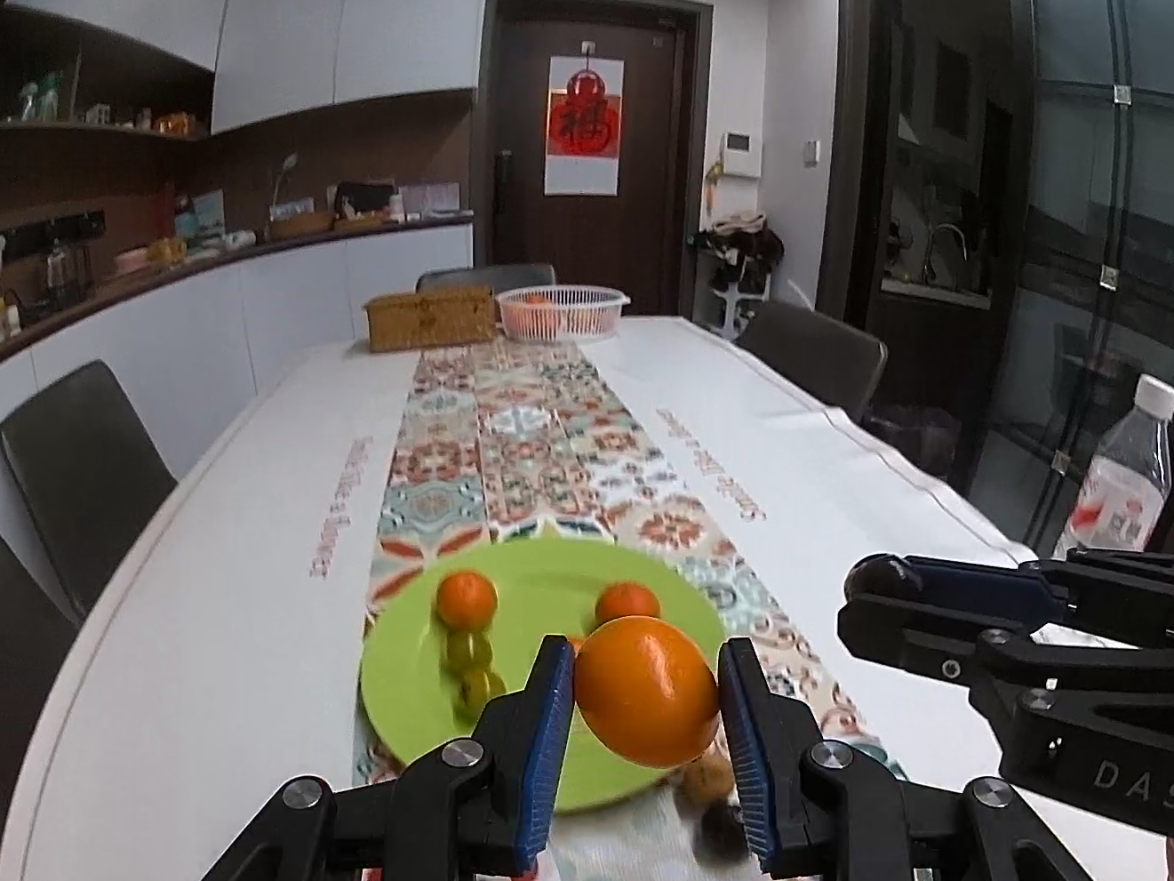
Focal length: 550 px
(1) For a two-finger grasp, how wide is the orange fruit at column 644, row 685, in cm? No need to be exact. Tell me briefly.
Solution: The orange fruit at column 644, row 685: about 3 cm.
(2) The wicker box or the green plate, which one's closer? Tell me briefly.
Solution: Pretty sure it's the green plate.
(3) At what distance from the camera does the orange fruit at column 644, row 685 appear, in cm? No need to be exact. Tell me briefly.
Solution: That's 11 cm.
